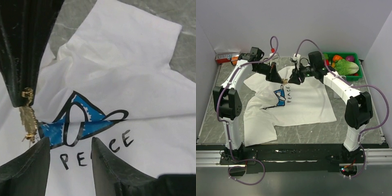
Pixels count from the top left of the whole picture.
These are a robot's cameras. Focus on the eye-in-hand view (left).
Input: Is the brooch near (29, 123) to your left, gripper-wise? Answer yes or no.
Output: yes
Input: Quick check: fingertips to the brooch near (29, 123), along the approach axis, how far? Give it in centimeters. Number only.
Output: 0.9
